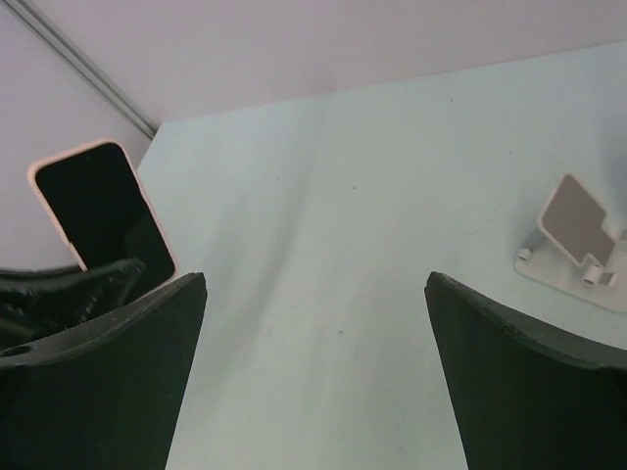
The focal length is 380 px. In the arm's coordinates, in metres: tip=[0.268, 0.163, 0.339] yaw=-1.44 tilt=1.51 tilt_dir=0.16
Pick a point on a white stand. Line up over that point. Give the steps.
White stand: pixel (573, 255)
Going straight down, the gripper lands at: (448, 418)
Error right in the picture ≈ 0.146 m
Error up in the picture ≈ 0.112 m
Picture right, in the arm's axes = (cos(yaw), sin(yaw)) = (cos(-1.44), sin(-1.44)) = (0.130, -0.991)
Picture up, in the arm's axes = (-sin(yaw), cos(yaw)) = (0.991, 0.130)
Move = error right × picture right + error up × picture up = 0.146 × (0.130, -0.991) + 0.112 × (0.991, 0.130) = (0.130, -0.130) m
New position = tip + move = (0.268, 0.163) + (0.130, -0.130) = (0.398, 0.033) m
Distance to move = √(0.130² + (-0.130)²) = 0.184 m
Lined up before moving (within 0.02 m)? 0.184 ≥ 0.02, so no
